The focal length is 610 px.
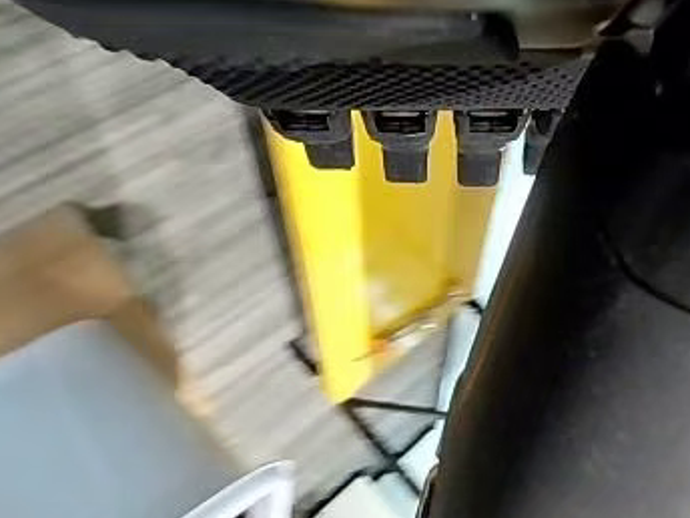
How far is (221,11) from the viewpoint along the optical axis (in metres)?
0.055

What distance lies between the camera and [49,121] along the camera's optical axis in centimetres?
77.2

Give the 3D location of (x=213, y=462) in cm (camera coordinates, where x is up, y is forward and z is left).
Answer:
(-20.9, 67.8, 13.0)

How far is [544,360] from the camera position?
0.194 feet

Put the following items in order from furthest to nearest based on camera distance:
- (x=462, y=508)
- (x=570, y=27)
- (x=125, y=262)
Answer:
(x=125, y=262) → (x=462, y=508) → (x=570, y=27)

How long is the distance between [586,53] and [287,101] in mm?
59

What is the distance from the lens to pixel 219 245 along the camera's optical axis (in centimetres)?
111.5

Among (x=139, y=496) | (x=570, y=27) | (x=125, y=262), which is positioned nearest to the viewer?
(x=570, y=27)

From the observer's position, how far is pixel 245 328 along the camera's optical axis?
4.478ft

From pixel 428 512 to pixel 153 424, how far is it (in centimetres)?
68.2

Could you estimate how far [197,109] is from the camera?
88.0 centimetres

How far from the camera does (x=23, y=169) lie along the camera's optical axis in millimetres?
796

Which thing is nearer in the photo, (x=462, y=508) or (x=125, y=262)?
(x=462, y=508)

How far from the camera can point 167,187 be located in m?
0.946

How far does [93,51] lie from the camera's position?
29.20 inches

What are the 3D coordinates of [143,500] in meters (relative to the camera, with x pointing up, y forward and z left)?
(-0.238, 0.666, 0.194)

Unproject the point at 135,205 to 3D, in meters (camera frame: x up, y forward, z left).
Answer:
(0.077, 0.934, 0.292)

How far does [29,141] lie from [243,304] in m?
0.588

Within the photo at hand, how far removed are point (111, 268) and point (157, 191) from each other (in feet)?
0.475

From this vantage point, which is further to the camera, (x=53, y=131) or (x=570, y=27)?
(x=53, y=131)

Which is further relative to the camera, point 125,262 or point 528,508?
point 125,262

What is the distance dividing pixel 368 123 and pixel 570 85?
0.210ft

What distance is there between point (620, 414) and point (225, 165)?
37.97 inches
